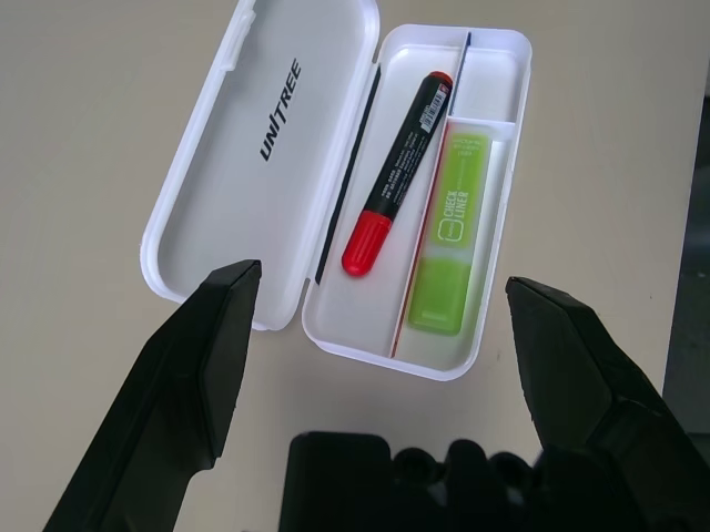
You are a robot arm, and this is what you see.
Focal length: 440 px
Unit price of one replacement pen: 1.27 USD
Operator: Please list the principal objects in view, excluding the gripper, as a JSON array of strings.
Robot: ["open white case", "black marker with red cap", "lime-green highlighter"]
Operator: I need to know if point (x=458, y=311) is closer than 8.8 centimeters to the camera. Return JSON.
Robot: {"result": false}
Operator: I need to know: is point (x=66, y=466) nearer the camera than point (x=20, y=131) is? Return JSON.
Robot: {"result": true}
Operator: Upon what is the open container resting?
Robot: On a beige surface
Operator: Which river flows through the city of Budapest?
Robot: The Danube flows through the city of Budapest.
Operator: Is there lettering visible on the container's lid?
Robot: Yes, there is lettering visible on the lid.
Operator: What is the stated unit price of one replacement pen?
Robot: The stated unit price of one replacement pen is 1.27 USD.
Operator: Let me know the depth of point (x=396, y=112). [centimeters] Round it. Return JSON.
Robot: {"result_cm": 26}
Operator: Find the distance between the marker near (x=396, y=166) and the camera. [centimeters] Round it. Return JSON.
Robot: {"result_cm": 23}
